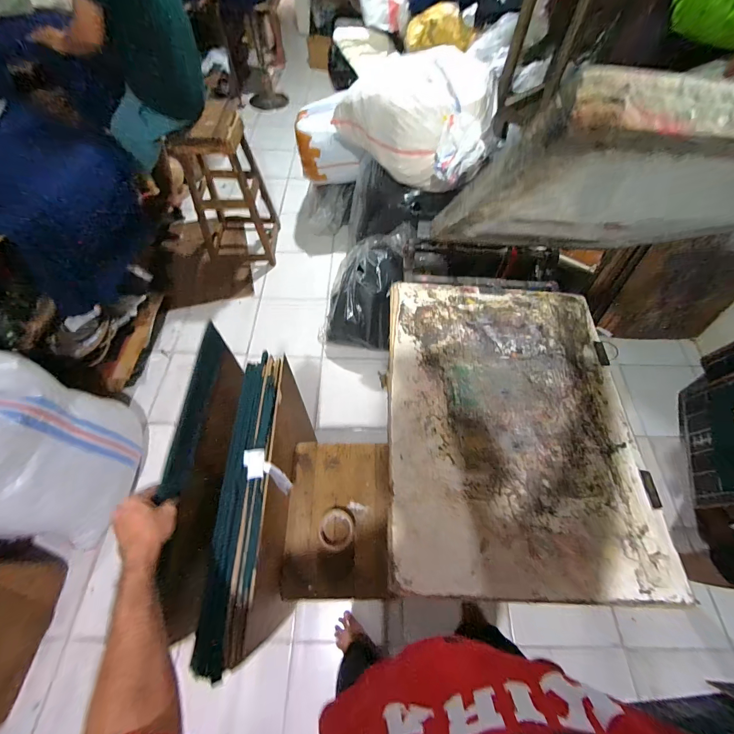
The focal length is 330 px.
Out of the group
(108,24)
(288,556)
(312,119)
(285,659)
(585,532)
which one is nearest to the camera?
(585,532)

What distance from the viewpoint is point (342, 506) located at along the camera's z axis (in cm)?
88.0

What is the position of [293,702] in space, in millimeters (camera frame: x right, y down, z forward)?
(-248, 1142, 1095)

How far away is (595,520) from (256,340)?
1598 millimetres

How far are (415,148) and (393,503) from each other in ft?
4.22

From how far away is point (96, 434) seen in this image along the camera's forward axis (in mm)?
1170

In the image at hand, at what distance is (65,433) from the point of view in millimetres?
1078

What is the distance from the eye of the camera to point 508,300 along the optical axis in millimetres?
995

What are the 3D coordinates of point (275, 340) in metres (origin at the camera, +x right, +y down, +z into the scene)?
(-0.482, -0.142, 1.740)

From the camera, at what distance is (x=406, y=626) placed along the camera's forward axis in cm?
118.5

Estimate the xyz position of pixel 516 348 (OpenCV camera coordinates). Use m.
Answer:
(0.416, -0.051, 0.904)

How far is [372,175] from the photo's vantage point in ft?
5.18

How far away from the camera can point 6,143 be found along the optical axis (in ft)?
4.09

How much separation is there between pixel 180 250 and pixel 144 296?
0.75 meters

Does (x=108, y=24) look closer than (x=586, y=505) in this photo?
No

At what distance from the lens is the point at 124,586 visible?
42.5 cm

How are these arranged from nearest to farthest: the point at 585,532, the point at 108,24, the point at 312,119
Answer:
the point at 585,532
the point at 108,24
the point at 312,119

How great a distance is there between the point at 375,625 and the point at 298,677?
0.30 meters

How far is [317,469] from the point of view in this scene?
926 millimetres

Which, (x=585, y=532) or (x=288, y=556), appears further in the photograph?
(x=288, y=556)

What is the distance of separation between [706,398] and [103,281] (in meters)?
2.89

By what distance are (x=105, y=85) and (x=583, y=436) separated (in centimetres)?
212.5

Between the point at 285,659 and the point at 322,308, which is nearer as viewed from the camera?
the point at 285,659
